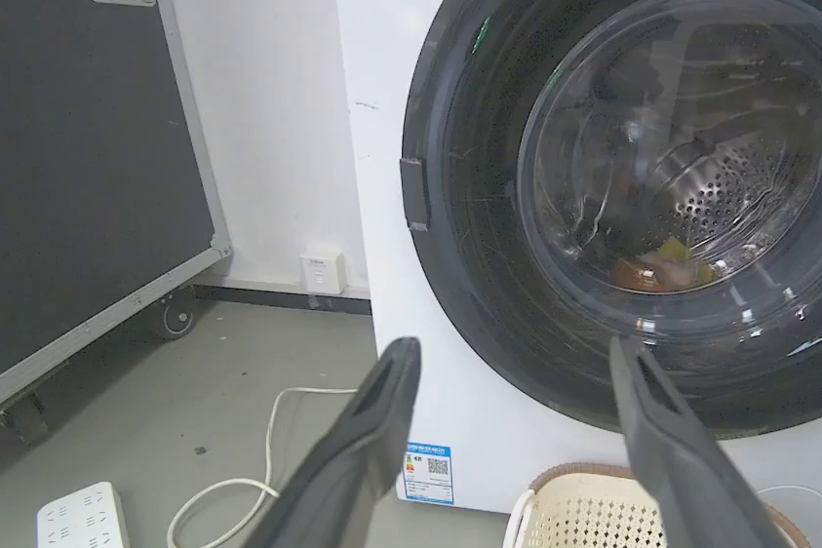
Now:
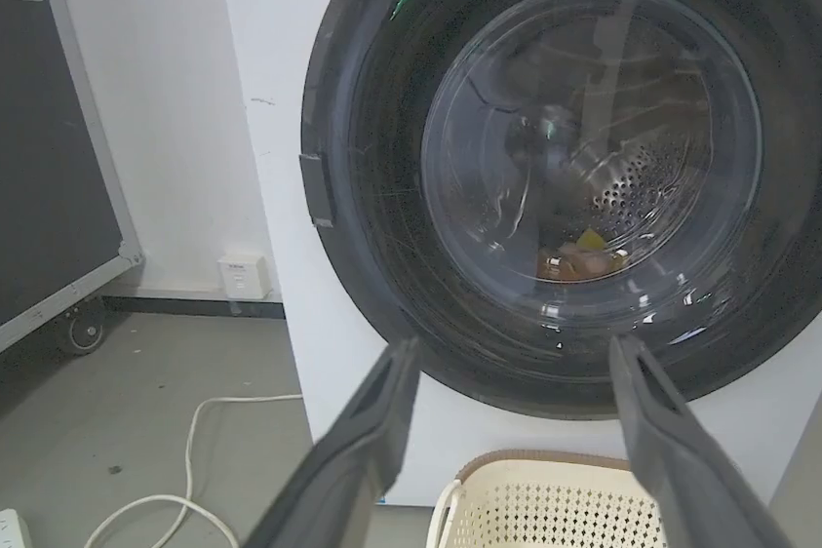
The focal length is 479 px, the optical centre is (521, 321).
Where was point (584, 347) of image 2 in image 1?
[681, 364]
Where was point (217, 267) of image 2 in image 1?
[299, 262]
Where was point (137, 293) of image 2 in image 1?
[225, 282]
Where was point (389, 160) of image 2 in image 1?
[486, 164]
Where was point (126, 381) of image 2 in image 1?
[213, 366]
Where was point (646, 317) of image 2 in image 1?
[752, 333]
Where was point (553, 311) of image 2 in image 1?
[649, 326]
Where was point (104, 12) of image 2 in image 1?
[209, 17]
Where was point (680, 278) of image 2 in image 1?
[787, 293]
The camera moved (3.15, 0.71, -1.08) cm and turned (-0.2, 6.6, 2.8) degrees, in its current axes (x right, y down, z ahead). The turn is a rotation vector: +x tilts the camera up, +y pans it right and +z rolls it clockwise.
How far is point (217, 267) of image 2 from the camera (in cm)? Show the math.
In image 1: (299, 262)
Lens distortion: small
Without the rotation = (299, 262) rotated by (0.2, -6.6, -2.8) degrees = (225, 269)
Disparity in x = 225 − 217 = 8 px, too small to triangulate
Depth by eye ≈ 110.7 cm
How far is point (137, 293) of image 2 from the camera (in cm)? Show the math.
In image 1: (225, 282)
Lens distortion: too large to triangulate
Depth by eye ≈ 113.8 cm
